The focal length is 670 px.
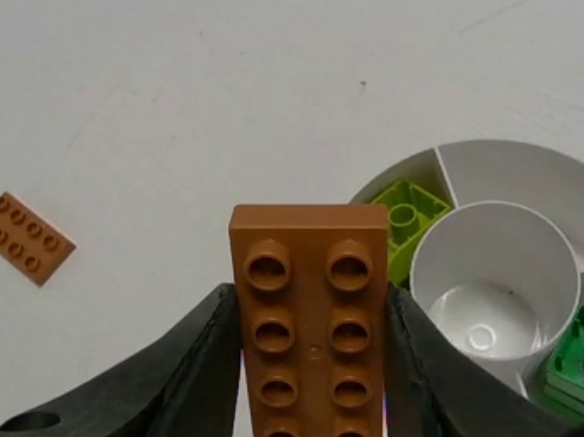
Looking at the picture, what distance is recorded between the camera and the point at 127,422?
76mm

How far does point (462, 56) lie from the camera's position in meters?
0.423

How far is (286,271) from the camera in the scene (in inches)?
5.12

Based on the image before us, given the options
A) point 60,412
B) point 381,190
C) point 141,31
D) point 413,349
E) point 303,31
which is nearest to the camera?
point 60,412

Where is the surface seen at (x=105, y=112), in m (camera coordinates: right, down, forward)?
(-0.125, -0.072, 0.462)

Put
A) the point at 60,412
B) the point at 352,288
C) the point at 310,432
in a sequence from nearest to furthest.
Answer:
the point at 60,412
the point at 352,288
the point at 310,432

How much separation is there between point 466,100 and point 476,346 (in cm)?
16.5

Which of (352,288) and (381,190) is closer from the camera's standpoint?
(352,288)

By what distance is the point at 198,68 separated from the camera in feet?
1.515

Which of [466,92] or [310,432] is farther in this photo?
[466,92]

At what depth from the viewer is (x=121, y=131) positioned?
45.2 centimetres

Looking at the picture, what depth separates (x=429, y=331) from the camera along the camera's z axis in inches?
4.46

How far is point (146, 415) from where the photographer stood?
8.0 centimetres

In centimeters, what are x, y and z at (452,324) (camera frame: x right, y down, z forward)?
(8.0, 5.3, 32.4)

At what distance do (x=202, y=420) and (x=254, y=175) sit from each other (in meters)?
0.320

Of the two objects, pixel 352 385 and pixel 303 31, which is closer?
pixel 352 385

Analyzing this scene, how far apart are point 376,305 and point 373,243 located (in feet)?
0.048

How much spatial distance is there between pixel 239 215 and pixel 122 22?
0.402 m

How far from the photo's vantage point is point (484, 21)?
1.416 ft

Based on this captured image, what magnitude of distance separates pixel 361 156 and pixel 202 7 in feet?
0.573

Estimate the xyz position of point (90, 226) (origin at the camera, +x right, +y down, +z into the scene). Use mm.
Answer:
(-125, 5, 426)

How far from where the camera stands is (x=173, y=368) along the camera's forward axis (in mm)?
97

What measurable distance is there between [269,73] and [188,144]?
7.2 centimetres
